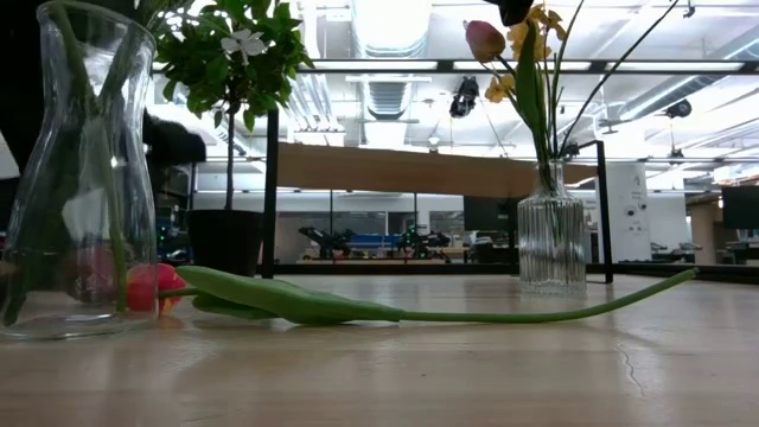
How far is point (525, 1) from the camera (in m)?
0.371
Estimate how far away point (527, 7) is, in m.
0.361
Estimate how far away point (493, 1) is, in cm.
34.8
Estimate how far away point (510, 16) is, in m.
0.372
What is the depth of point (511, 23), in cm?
38.2
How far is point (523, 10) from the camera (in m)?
0.362
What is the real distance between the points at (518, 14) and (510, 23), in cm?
1.4
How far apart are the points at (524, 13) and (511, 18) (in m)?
0.012
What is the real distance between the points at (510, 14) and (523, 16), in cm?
1.3
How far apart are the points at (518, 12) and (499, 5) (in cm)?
2.4
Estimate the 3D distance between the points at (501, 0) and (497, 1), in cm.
0.4
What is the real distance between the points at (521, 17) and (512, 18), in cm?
0.9
